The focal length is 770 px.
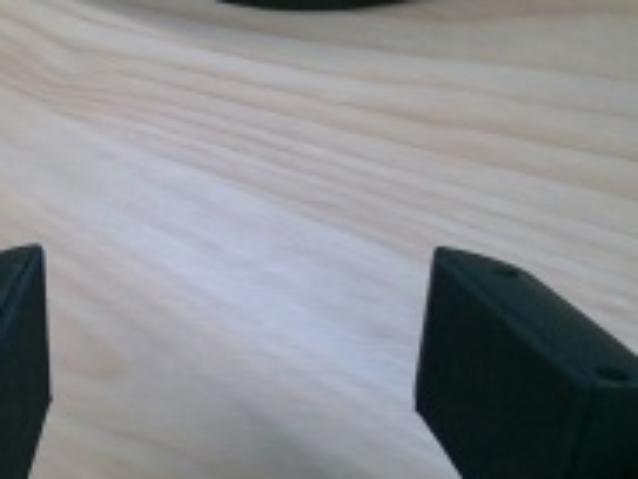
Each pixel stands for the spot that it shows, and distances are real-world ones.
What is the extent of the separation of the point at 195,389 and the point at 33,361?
52 mm

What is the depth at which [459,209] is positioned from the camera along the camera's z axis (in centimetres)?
15.8

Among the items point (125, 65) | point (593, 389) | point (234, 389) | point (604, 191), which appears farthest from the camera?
point (125, 65)

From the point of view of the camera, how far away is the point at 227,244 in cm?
15.3

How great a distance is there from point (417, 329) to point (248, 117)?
6.1cm

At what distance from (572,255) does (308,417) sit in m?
0.058

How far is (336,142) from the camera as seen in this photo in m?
0.168

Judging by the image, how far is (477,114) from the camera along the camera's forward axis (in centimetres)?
17.2

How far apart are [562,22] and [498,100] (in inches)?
1.08

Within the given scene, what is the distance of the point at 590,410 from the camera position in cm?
7.5

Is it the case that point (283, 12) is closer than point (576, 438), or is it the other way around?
point (576, 438)

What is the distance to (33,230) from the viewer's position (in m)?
0.155

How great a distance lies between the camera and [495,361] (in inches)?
3.46

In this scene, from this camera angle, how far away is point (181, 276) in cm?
14.9

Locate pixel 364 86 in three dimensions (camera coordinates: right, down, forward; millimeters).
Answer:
(9, -34, 177)

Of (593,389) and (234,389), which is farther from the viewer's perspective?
(234,389)

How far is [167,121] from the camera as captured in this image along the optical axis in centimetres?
17.1

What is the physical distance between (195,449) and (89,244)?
0.162 ft

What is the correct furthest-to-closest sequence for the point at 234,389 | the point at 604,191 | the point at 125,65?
1. the point at 125,65
2. the point at 604,191
3. the point at 234,389

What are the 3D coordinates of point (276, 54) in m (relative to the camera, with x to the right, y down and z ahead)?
(-0.011, -0.043, 0.182)

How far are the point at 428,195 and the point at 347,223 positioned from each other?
0.017 metres

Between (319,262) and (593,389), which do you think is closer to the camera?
(593,389)

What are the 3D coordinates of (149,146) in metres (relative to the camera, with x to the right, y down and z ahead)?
(-0.038, -0.021, 0.167)
